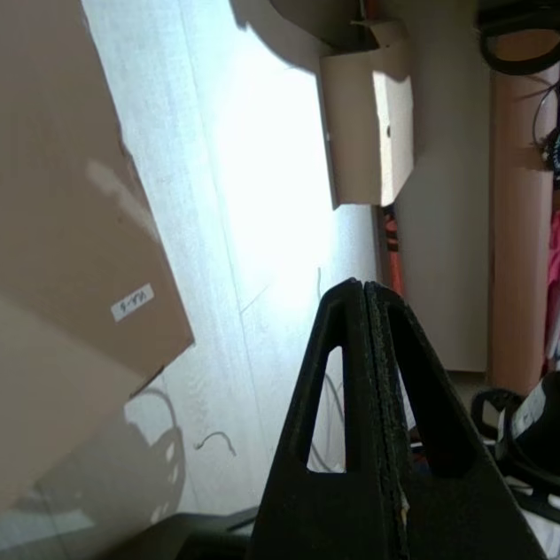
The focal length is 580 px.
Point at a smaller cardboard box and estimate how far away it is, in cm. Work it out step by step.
Pixel: (369, 122)
Edge pixels: (362, 51), (375, 206)
Apparent span = √((375 - 362)² + (206 - 51)²) = 156 px
Real span ≈ 28.4 cm
Depth = focal length × real span / apparent span = 580 × 28.4 / 156 = 105.6 cm
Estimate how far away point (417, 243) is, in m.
1.45
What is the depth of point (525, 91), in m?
1.17
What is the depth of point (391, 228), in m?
1.46
